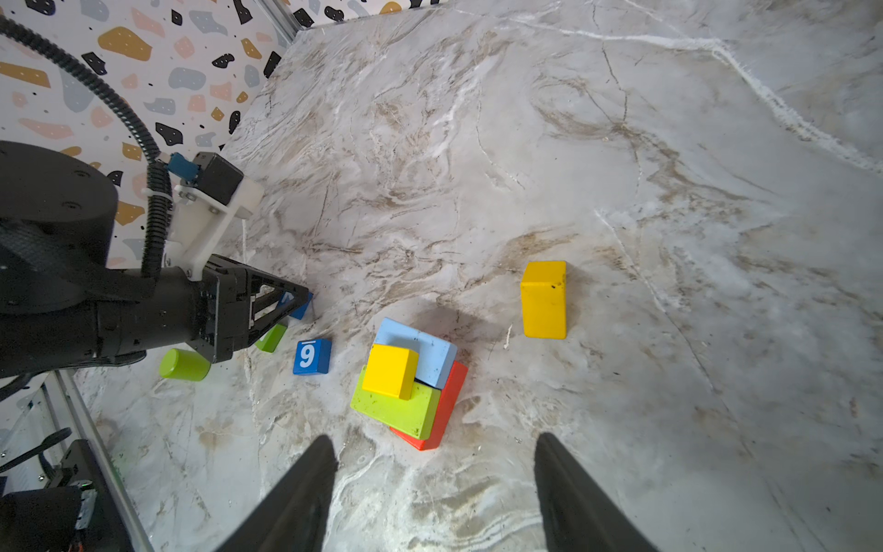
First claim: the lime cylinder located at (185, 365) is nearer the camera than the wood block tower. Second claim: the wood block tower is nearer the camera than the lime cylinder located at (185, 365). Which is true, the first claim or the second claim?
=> The second claim.
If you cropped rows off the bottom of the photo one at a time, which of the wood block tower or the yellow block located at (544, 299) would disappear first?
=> The wood block tower.
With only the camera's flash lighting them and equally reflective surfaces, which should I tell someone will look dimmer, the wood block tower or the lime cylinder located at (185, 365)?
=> The lime cylinder.
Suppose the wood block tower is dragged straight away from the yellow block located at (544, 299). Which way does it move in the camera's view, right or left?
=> Left.
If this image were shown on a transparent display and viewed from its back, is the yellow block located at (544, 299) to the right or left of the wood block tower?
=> Left.
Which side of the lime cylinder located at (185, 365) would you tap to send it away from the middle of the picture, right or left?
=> Right.
